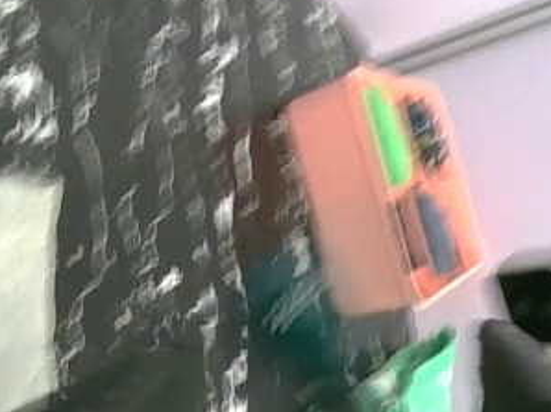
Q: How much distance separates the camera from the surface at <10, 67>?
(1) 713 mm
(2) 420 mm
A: 2
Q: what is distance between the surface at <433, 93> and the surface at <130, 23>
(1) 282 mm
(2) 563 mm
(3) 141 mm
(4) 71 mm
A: 2
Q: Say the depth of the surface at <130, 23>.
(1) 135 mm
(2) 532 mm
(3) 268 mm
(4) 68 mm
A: 2
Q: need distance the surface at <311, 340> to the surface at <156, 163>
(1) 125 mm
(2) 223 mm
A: 2
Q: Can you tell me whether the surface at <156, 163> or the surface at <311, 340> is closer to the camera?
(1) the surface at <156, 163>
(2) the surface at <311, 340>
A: 1
